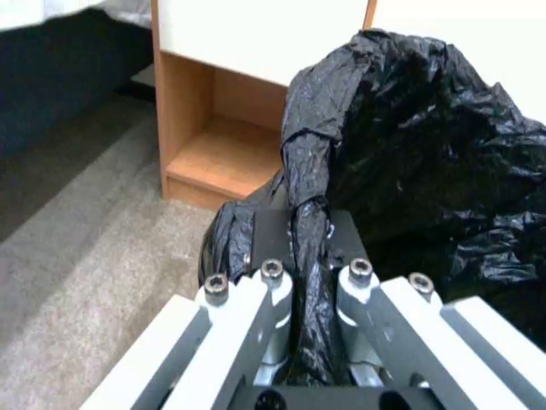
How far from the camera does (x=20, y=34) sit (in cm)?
39.8

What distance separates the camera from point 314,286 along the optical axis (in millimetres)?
94

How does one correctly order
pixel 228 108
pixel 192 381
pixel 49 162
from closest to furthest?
pixel 192 381
pixel 49 162
pixel 228 108

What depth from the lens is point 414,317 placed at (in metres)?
0.071

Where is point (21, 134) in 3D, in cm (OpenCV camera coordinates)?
(-39.2, -8.2, 42.8)

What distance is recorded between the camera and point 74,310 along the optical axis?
0.482 m

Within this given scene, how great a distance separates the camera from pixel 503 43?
68.2 centimetres

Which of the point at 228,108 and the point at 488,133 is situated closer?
the point at 488,133

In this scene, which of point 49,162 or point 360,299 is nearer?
point 360,299

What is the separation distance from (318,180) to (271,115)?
0.798 m

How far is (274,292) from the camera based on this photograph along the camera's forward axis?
91 mm

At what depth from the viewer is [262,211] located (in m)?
0.121

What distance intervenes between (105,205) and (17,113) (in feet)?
0.863

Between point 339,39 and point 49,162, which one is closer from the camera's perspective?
point 339,39

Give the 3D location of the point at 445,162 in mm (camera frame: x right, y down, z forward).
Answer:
(114, -21, 180)

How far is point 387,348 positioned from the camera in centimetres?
8.0

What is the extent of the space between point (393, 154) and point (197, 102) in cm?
67.5

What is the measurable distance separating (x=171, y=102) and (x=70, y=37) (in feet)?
0.647

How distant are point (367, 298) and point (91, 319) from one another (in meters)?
0.534

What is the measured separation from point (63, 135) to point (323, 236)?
37.84 inches

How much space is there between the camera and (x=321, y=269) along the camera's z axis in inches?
3.76

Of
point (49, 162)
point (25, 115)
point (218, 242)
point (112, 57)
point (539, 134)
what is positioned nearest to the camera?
point (218, 242)

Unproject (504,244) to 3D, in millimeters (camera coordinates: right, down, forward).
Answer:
(156, 20, 184)
